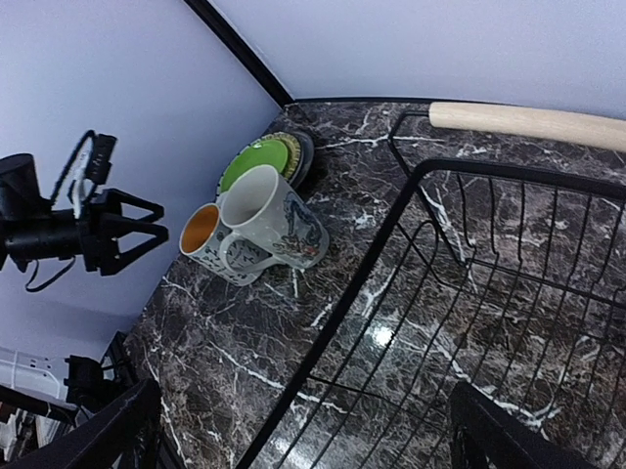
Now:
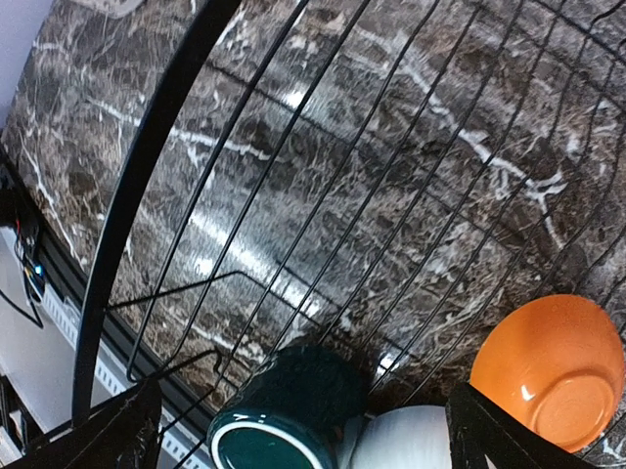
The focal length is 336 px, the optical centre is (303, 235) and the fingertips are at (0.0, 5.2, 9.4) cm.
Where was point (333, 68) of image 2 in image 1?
[391, 350]
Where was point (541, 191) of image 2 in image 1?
[538, 419]
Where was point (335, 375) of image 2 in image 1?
out of view
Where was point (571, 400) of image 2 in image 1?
out of view
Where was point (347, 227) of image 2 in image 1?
[395, 459]
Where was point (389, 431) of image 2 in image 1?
out of view
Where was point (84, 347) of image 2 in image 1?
out of view
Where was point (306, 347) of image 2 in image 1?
out of view
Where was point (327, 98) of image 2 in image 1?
[386, 372]
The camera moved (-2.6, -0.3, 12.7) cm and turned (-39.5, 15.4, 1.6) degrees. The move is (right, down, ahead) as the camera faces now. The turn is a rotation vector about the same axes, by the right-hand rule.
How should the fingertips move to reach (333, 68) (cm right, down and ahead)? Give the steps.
Same point in image 1: (391, 350)
Lens distortion: too large to triangulate
Depth by eye ≈ 23.1 cm
Right of the camera ≈ 2.2 cm
Down from the camera ≈ -12.5 cm
From the fingertips = (right, down, depth) - fingertips = (2.2, -12.5, 23.1) - (0.0, 5.2, 9.4) = (2.2, -17.7, 13.7) cm
Would closing now pinch that exact spot? no
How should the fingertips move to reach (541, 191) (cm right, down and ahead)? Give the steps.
Same point in image 1: (538, 419)
Lens distortion: too large to triangulate
Depth by eye ≈ 19.2 cm
Right of the camera ≈ 16.5 cm
Down from the camera ≈ -3.0 cm
From the fingertips = (right, down, depth) - fingertips = (16.5, -3.0, 19.2) - (0.0, 5.2, 9.4) = (16.5, -8.2, 9.8) cm
Would closing now pinch that exact spot? no
